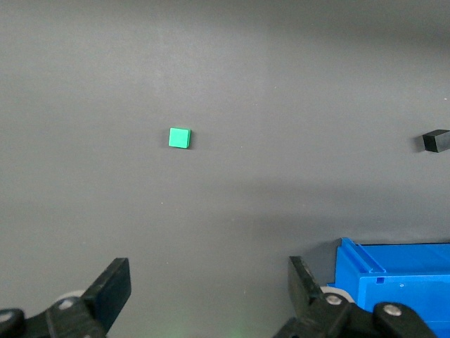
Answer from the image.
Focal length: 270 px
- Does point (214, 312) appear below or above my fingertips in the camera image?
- Below.
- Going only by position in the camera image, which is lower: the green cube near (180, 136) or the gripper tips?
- The gripper tips.
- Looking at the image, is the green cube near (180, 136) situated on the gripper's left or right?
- Left.
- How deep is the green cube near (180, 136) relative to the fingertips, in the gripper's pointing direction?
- 0.381 meters.
